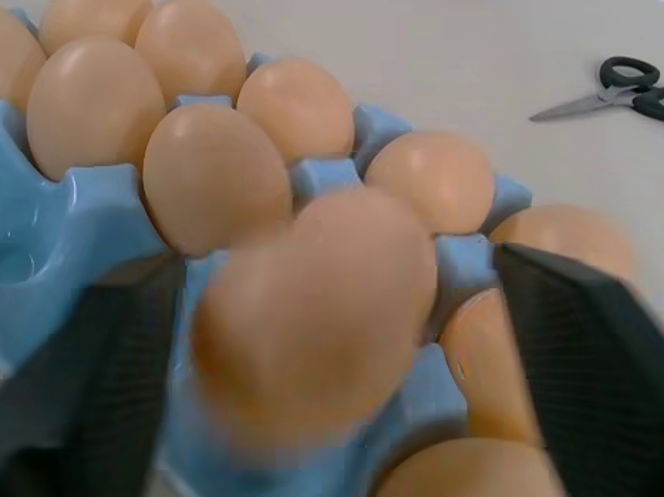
Is the smooth pale tan-orange egg too wide for the jaws at an opening of 2 centimetres? Answer yes or no. yes
For the smooth pale tan-orange egg to end up horizontally centred in the image, which way sideways does it need to move? right
